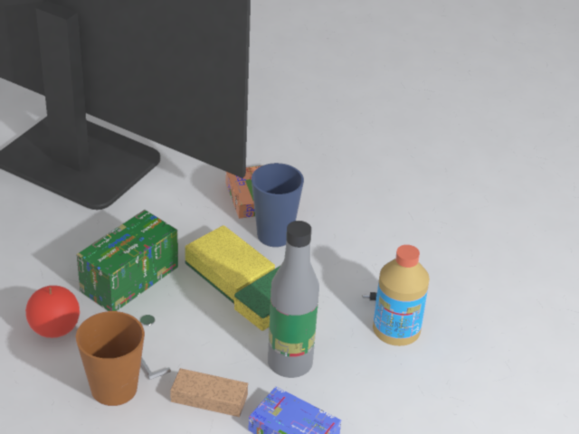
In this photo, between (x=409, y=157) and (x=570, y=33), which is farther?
(x=570, y=33)

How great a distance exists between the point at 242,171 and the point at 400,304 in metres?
0.307

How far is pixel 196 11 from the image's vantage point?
1564 mm

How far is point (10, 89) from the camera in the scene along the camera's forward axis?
2.015 meters

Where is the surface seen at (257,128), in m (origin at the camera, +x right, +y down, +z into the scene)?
(-0.053, -0.145, 1.963)

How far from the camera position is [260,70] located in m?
2.094

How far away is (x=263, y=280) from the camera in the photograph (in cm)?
164.4

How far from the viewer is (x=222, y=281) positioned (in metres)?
1.647

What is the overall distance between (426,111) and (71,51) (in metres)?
0.633

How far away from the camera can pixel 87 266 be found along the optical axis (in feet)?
5.262

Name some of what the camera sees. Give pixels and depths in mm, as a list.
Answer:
- monitor [127,84]: 1713 mm
- bottle [401,298]: 1547 mm

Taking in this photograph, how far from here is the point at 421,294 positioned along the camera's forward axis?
155.1 centimetres

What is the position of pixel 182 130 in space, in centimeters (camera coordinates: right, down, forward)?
(-15.3, -12.3, 170.6)

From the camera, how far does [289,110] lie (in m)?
2.007

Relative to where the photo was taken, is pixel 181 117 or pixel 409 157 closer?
pixel 181 117

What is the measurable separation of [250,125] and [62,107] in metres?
0.335

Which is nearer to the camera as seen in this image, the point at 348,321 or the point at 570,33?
the point at 348,321

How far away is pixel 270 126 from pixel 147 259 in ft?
1.413
